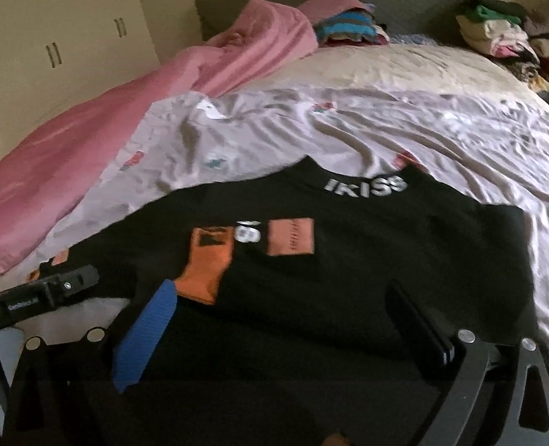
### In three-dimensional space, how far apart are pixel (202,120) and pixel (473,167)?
Around 54.5 centimeters

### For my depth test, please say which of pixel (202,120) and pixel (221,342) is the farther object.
Pixel (202,120)

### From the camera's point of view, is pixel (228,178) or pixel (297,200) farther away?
Pixel (228,178)

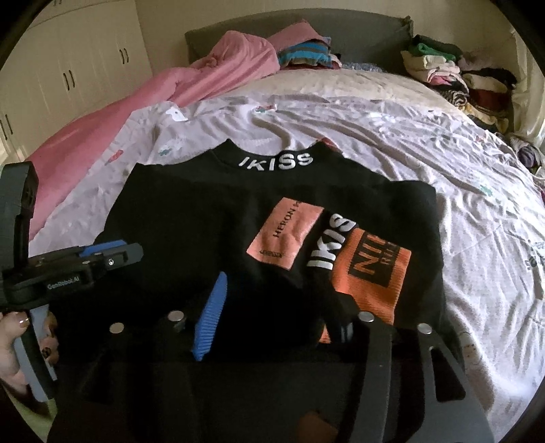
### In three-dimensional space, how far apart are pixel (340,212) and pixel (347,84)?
Around 87.7 centimeters

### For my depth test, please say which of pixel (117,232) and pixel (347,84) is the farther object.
Pixel (347,84)

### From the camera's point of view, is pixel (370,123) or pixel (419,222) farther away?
Pixel (370,123)

